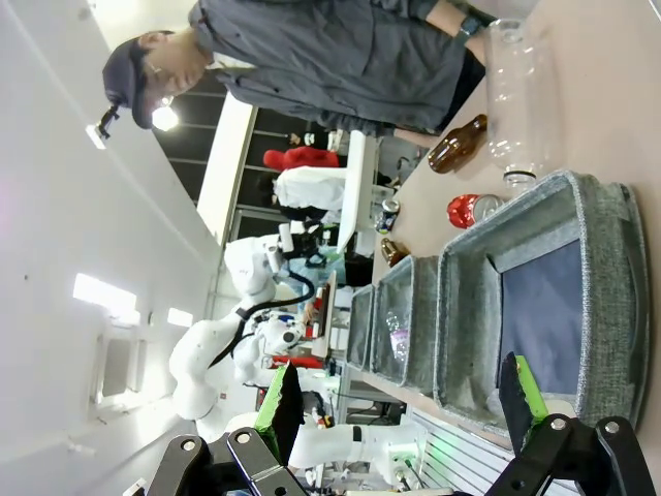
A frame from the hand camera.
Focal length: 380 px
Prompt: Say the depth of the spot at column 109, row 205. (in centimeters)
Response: 256.2 cm

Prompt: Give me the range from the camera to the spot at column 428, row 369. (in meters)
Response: 0.552 m

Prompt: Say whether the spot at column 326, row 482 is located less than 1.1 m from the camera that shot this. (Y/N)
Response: N

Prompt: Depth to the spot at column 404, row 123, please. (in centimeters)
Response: 81.2 cm

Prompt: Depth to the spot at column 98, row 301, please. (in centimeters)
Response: 249.6 cm

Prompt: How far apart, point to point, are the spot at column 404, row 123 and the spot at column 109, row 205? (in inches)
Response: 99.9 in

